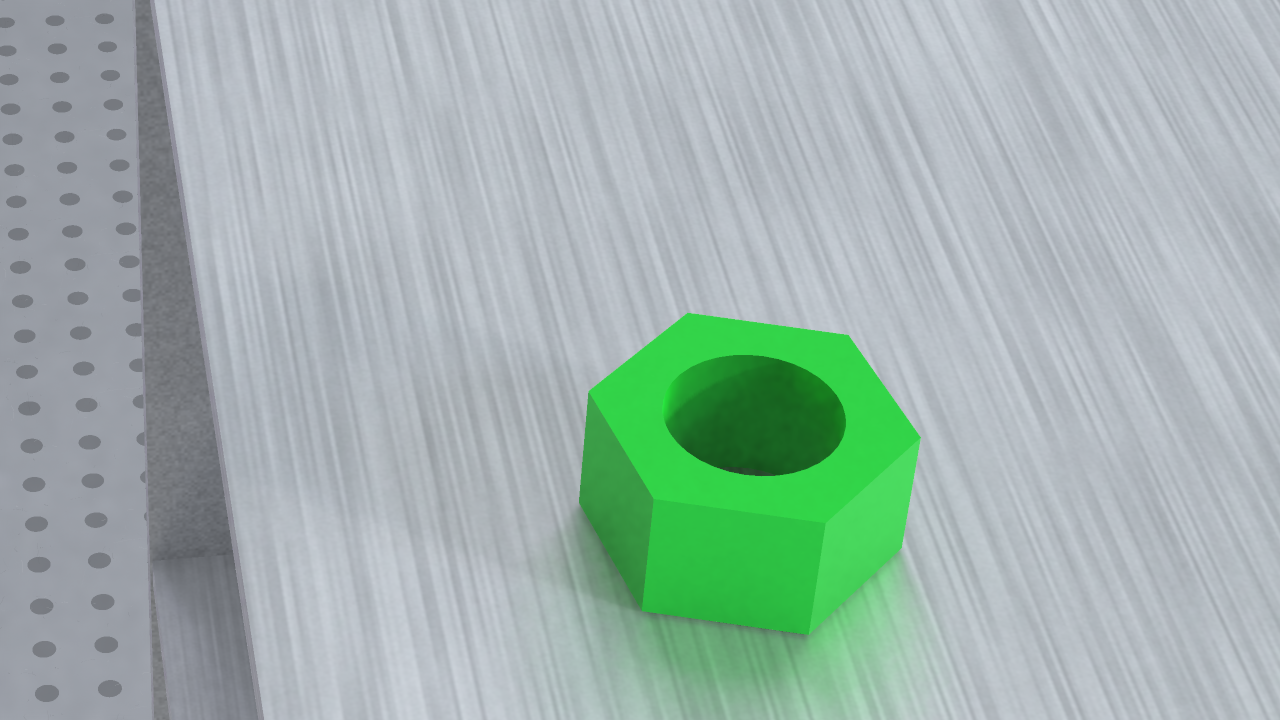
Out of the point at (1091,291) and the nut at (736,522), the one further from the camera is the point at (1091,291).
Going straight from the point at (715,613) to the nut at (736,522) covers 17 millimeters.
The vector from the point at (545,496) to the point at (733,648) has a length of 37 millimeters.
